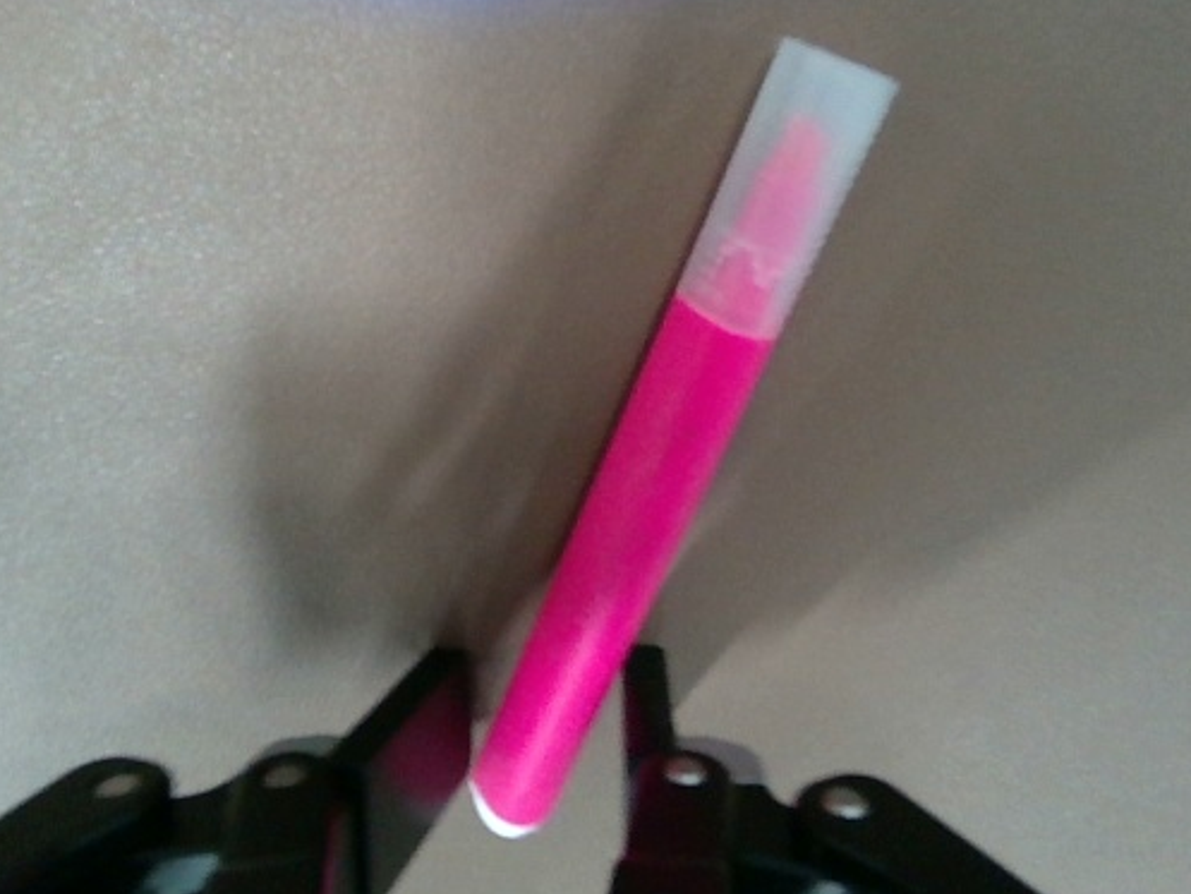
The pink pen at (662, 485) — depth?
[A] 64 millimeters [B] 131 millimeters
B
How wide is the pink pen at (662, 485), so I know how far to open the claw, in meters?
0.016 meters.
